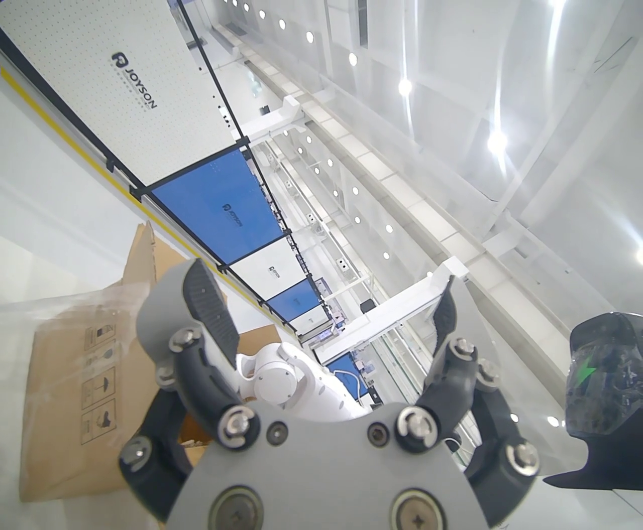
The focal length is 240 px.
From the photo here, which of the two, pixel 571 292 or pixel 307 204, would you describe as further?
pixel 307 204

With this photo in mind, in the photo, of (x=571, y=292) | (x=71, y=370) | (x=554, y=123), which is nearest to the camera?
(x=71, y=370)

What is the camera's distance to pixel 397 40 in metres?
4.463

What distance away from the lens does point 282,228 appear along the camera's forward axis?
133.93 inches

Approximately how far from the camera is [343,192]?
7.911 m

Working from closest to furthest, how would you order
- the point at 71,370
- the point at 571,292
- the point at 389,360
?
the point at 71,370
the point at 571,292
the point at 389,360

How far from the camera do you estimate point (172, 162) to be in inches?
83.86

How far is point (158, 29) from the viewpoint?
1.482 m

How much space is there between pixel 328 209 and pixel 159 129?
6552 mm

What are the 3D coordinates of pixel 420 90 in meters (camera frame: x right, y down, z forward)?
(1.875, -3.555, 4.702)

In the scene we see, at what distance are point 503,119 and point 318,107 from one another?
5418 mm

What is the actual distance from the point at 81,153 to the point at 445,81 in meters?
5.343

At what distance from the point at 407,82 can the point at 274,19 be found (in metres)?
5.677

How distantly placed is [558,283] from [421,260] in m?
2.851

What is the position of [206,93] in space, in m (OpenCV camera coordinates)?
(-1.002, -1.414, 1.895)

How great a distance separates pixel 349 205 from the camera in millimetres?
8000

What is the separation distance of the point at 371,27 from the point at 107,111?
5561 millimetres

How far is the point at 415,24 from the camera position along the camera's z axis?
13.182ft

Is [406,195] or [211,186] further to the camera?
[406,195]

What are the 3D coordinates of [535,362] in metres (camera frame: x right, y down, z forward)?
(4.277, 2.001, 4.686)

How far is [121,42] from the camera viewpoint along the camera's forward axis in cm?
143.1

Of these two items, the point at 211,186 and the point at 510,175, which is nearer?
the point at 211,186

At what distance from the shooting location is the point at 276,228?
3.353 metres
